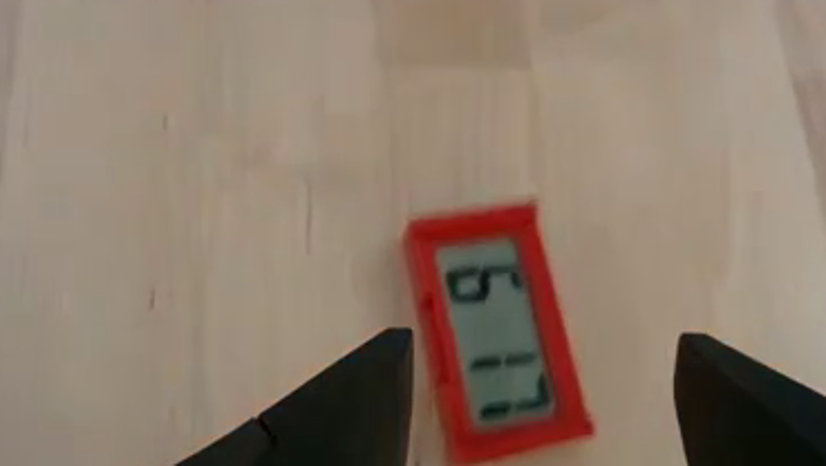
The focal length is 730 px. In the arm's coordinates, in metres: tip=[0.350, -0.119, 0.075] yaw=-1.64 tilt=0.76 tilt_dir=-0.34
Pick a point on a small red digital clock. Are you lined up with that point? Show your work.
Small red digital clock: pixel (495, 332)
Going straight down, the gripper lands at: (447, 419)
Offset right in the image ≈ 0.012 m
Offset up in the image ≈ 0.022 m
Image right, in the arm's axes = (cos(yaw), sin(yaw)) = (cos(-1.64), sin(-1.64)) = (-0.069, -0.998)
Image up, in the arm's axes = (-sin(yaw), cos(yaw)) = (0.998, -0.069)
Move = offset right · image right + offset up · image up = 0.012 · (-0.069, -0.998) + 0.022 · (0.998, -0.069) = (0.021, -0.013) m
Target = tip + move = (0.350, -0.119) + (0.021, -0.013) = (0.371, -0.132) m
Distance to move = √(0.021² + (-0.013)²) = 0.025 m
Lined up (within 0.02 m)? 0.025 ≥ 0.02, so no
